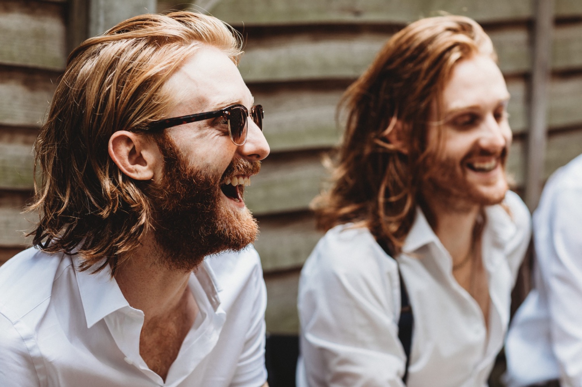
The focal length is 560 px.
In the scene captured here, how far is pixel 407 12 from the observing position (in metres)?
2.72

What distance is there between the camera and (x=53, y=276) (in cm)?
141

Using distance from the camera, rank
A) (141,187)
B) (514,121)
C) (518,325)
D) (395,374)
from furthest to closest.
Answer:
1. (514,121)
2. (518,325)
3. (395,374)
4. (141,187)

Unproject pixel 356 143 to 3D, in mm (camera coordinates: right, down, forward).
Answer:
(269, -206, 2334)

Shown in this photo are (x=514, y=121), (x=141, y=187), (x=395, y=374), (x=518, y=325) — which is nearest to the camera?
(x=141, y=187)

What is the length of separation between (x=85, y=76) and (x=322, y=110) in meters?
1.41

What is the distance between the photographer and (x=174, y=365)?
151 cm

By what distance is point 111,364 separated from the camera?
4.69ft

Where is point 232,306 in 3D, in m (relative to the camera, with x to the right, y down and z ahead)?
(-0.18, 0.34, 1.71)

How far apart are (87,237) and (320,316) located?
0.94 m

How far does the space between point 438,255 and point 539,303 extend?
75 cm

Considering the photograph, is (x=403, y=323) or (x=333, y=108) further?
(x=333, y=108)

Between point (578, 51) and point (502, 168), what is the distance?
5.20 feet

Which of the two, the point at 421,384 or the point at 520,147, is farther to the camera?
the point at 520,147

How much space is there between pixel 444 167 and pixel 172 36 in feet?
3.74

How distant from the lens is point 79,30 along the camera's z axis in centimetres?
187

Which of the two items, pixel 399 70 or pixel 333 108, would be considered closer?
pixel 399 70

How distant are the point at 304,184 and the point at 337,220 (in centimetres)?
40

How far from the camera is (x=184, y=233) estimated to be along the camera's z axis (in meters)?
1.43

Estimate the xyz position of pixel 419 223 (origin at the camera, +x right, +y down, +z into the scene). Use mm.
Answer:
(492, 113, 2154)

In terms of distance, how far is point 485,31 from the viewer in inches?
118

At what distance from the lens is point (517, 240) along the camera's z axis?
2.47m

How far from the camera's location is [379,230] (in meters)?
2.17
